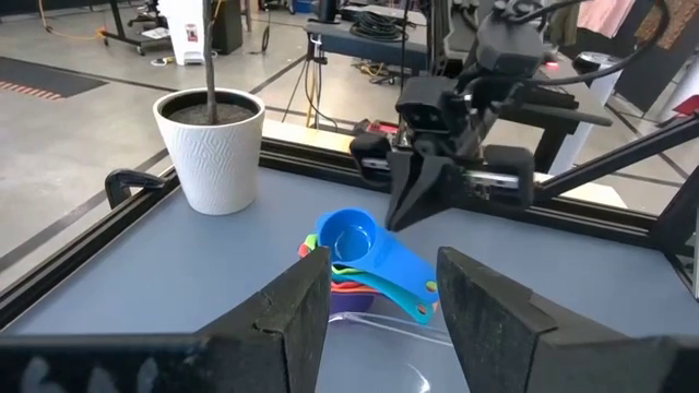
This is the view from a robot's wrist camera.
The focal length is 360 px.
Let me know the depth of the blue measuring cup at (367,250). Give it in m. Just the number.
0.358
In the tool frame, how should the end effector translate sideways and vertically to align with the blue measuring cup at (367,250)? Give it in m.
0.004 right, then 0.114 down
